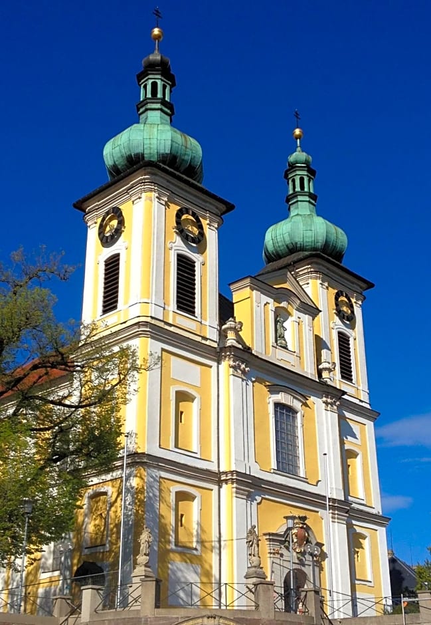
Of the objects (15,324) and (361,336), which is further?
(361,336)

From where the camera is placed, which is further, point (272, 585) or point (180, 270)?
point (180, 270)

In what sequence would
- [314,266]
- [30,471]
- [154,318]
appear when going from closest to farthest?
[30,471] < [154,318] < [314,266]

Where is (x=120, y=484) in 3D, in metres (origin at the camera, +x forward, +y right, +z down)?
(25.97, -2.82, 5.10)

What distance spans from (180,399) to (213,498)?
3.26m

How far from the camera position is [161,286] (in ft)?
94.7

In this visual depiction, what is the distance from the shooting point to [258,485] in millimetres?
28438

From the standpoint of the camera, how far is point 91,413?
78.1ft

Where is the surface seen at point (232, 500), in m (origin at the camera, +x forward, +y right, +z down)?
(27.25, 0.52, 5.87)

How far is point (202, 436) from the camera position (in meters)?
28.0

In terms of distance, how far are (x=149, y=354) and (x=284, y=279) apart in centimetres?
953

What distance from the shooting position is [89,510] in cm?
2683

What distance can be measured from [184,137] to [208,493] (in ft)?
42.8

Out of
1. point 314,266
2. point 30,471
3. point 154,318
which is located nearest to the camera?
point 30,471

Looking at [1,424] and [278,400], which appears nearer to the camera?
[1,424]

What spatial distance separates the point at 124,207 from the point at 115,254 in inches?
68.8

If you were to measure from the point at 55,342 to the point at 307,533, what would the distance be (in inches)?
481

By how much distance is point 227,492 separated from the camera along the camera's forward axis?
1082 inches

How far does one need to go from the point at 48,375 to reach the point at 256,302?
10637mm

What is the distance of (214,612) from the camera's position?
2045cm

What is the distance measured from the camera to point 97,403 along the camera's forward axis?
23.1 meters

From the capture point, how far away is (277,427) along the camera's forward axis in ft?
100

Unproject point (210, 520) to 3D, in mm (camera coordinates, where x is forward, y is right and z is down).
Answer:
(27109, -144, 6432)
